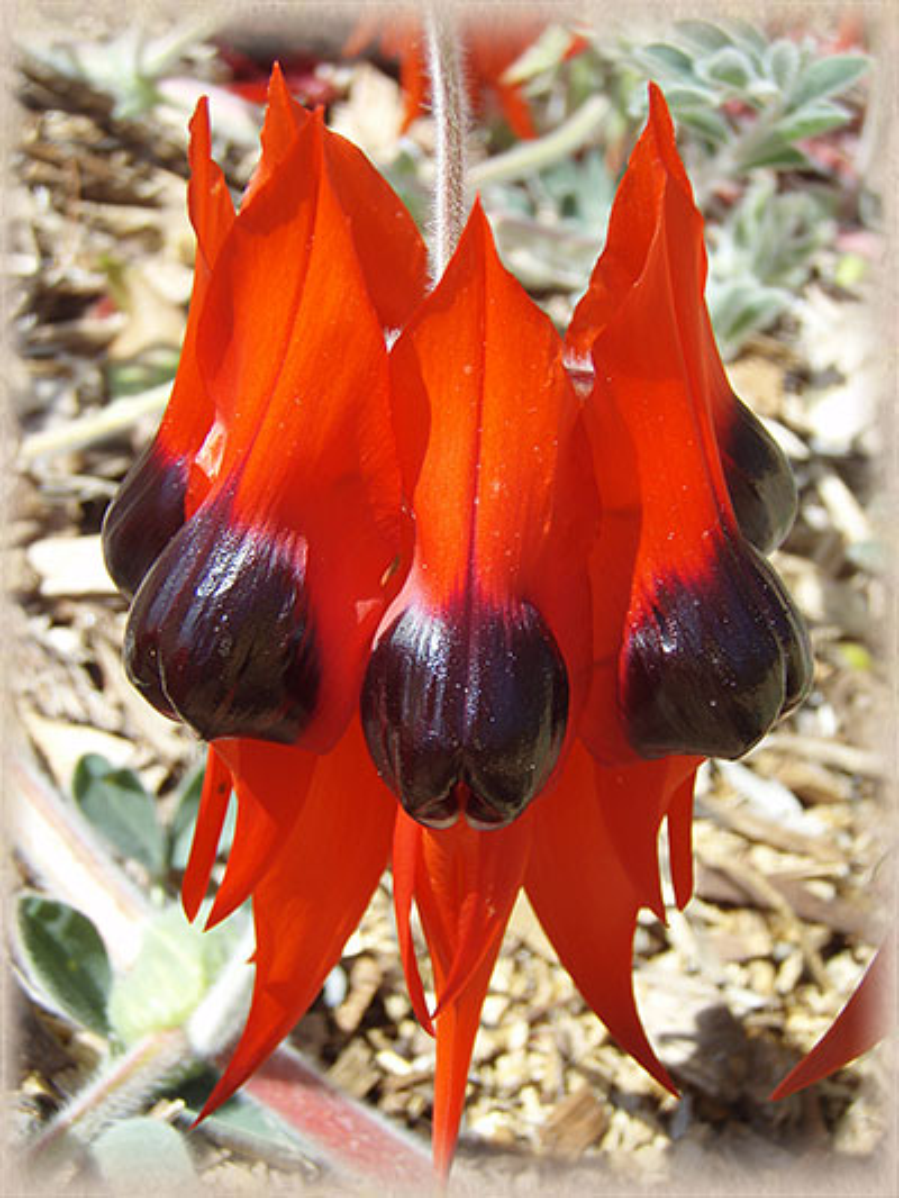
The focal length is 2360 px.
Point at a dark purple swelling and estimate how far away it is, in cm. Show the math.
Location: (225, 632)
Edge pixels: (201, 509), (248, 736)
Size in the image = sqrt((248 - 201)^2 + (736 - 509)^2) = 232 px
True size: about 1.8 cm
Depth = focal length * true size / size in the image = 2360 * 1.8 / 232 = 18.3 cm
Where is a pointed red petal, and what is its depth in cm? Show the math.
Location: (673, 495)
Edge pixels: (652, 91), (700, 751)
Size in the image = sqrt((700 - 652)^2 + (751 - 91)^2) = 662 px
True size: about 5.3 cm
Depth = focal length * true size / size in the image = 2360 * 5.3 / 662 = 18.9 cm
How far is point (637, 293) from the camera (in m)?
0.182
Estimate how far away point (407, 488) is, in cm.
18.9
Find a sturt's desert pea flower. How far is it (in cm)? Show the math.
Location: (446, 583)
Edge pixels: (275, 70), (446, 1167)
Size in the image = sqrt((446 - 275)^2 + (1167 - 70)^2) = 1110 px
True size: about 8.9 cm
Depth = focal length * true size / size in the image = 2360 * 8.9 / 1110 = 18.9 cm
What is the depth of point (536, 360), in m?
0.183
